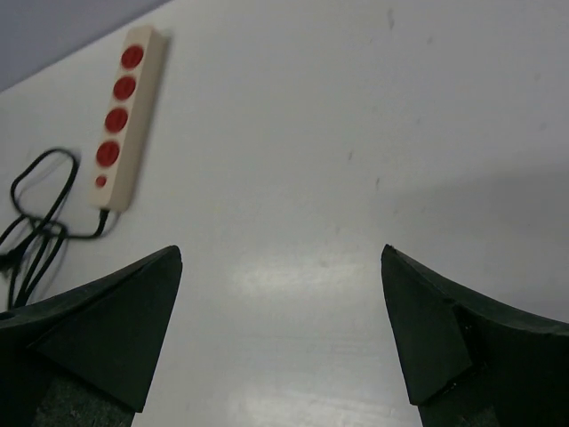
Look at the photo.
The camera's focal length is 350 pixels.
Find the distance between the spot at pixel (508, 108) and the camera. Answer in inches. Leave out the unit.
10.4
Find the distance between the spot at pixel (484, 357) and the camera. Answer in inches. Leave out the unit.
2.6
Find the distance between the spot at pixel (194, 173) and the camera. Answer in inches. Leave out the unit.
15.5
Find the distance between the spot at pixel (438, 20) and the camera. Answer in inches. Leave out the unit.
12.0
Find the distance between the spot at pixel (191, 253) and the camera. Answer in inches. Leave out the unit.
14.4
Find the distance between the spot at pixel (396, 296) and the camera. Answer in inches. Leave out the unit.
4.9
